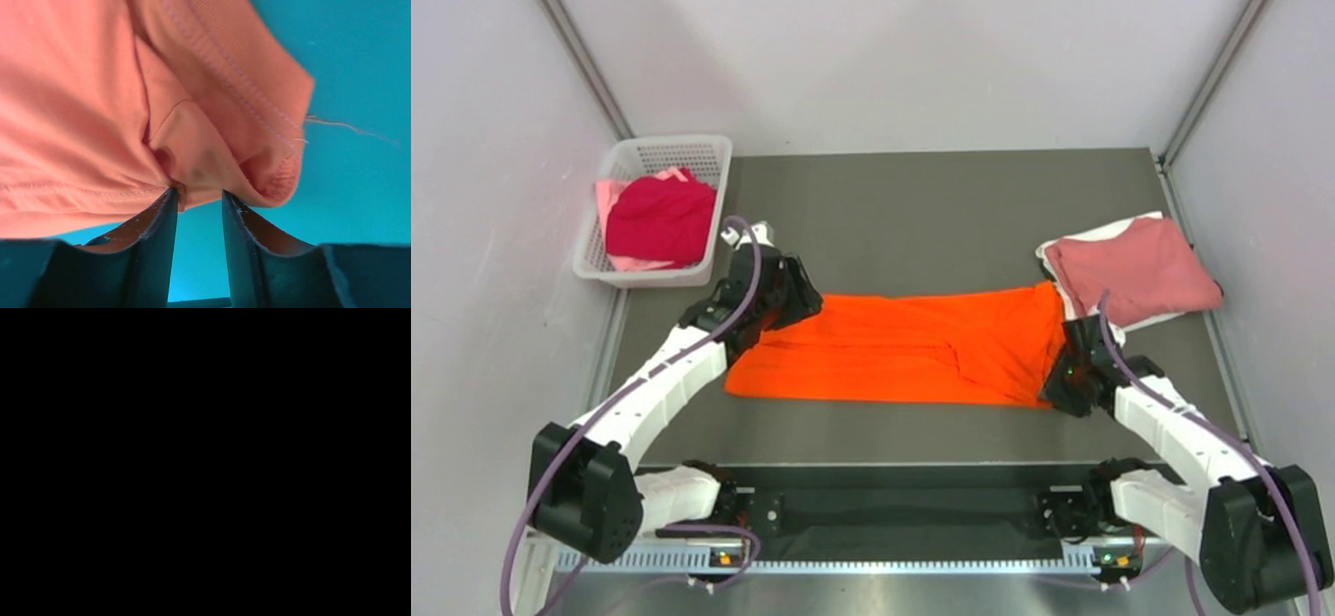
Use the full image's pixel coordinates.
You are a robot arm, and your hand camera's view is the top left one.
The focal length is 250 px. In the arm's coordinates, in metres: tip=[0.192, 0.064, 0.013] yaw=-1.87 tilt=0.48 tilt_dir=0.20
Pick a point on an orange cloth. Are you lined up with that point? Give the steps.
Orange cloth: at (212, 160)
Spot straight below the gripper: (198, 190)
Error right in the image ≈ 0.010 m
Error up in the image ≈ 0.027 m
Image right, in the arm's axes = (cos(yaw), sin(yaw)) = (cos(-1.87), sin(-1.87)) = (-0.295, -0.956)
Image up, in the arm's axes = (-sin(yaw), cos(yaw)) = (0.956, -0.295)
Move = error right × image right + error up × image up = 0.010 × (-0.295, -0.956) + 0.027 × (0.956, -0.295) = (0.023, -0.018) m
Target = tip + move = (0.192, 0.064) + (0.023, -0.018) = (0.215, 0.046) m
Distance to move = √(0.023² + (-0.018)²) = 0.029 m
Lined up (within 0.02 m)? 0.029 ≥ 0.02, so no
